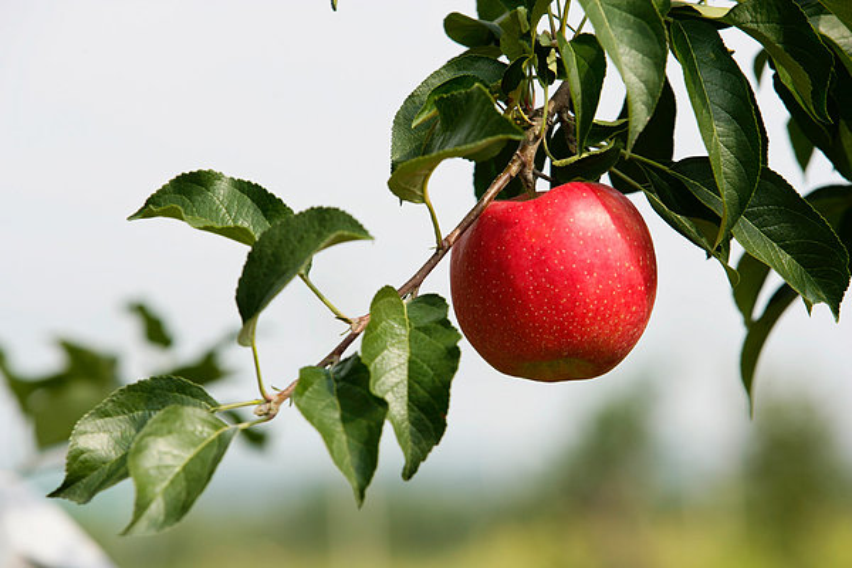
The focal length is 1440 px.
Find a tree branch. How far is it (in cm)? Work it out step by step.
Position in the image: (450, 239)
Opposite edges: (274, 415), (570, 94)
Size in pixels = √((570 - 274)² + (415 - 94)²) = 437 px
Actual size ≈ 16.8 cm
Depth = focal length · actual size / size in pixels = 1440 · 16.8 / 437 = 55.4 cm
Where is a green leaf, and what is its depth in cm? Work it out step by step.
Position in the image: (720, 115)
Opposite edges: (697, 22), (740, 215)
Size in pixels = √((740 - 697)² + (215 - 22)²) = 198 px
Actual size ≈ 7.3 cm
Depth = focal length · actual size / size in pixels = 1440 · 7.3 / 198 = 53.1 cm
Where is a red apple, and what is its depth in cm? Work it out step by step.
Position in the image: (555, 283)
Opposite edges: (462, 330), (649, 235)
Size in pixels = √((649 - 462)² + (330 - 235)²) = 210 px
Actual size ≈ 8.7 cm
Depth = focal length · actual size / size in pixels = 1440 · 8.7 / 210 = 59.7 cm
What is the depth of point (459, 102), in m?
0.486
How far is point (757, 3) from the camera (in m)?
0.549
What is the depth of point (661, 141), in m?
0.661
